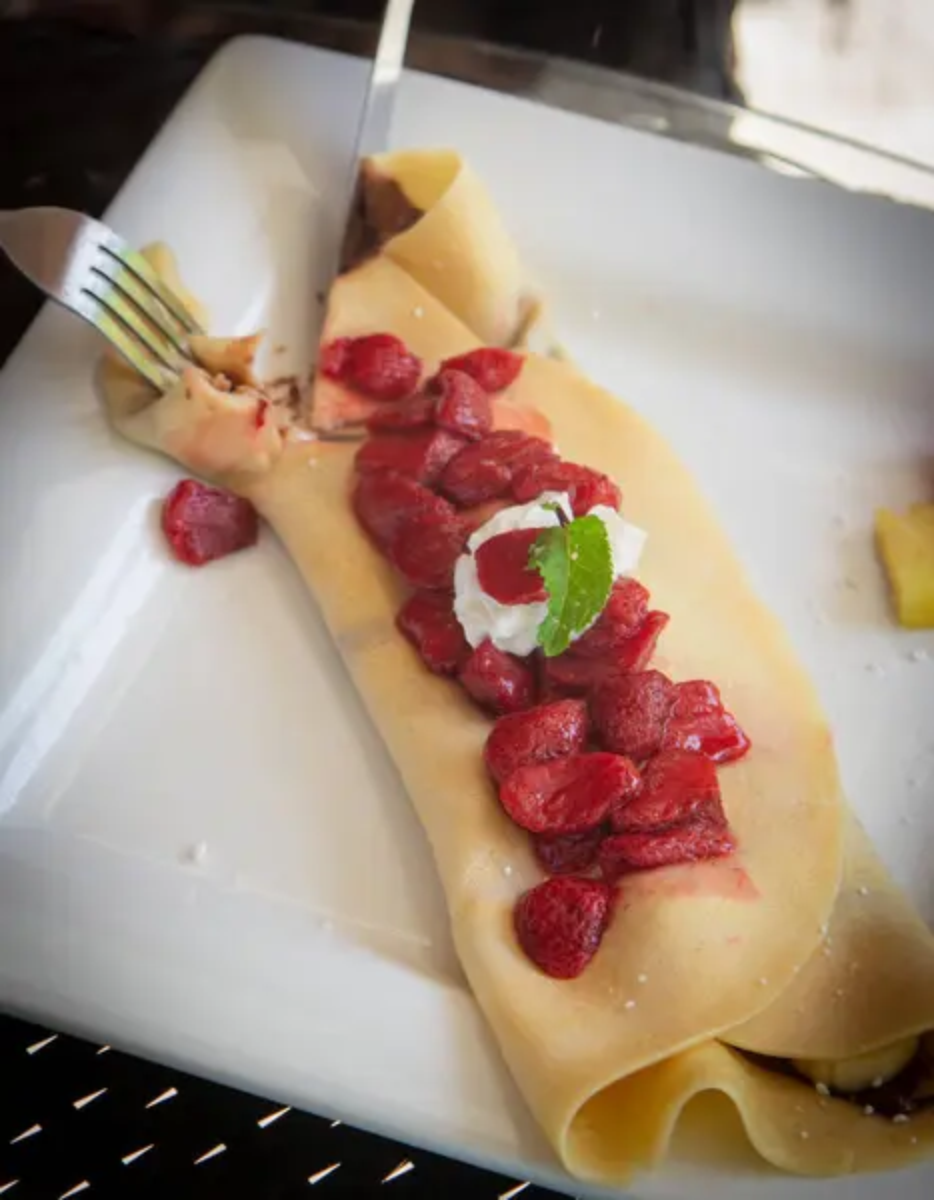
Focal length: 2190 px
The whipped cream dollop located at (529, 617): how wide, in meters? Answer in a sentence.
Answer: The breadth of the whipped cream dollop located at (529, 617) is about 0.040 meters.
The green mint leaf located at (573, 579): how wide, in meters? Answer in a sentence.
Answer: The breadth of the green mint leaf located at (573, 579) is about 0.017 meters.
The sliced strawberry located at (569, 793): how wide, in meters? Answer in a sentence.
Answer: The breadth of the sliced strawberry located at (569, 793) is about 0.015 meters.
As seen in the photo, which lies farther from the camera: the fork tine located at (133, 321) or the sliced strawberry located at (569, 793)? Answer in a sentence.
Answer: Seen from the camera, of the fork tine located at (133, 321) and the sliced strawberry located at (569, 793) the further one is the fork tine.
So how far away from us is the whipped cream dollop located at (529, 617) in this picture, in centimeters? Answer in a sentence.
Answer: The whipped cream dollop located at (529, 617) appears at a camera distance of 45.3 centimeters.
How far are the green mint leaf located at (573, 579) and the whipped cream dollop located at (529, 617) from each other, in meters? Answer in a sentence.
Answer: The actual distance between the green mint leaf located at (573, 579) and the whipped cream dollop located at (529, 617) is close to 0.013 meters.
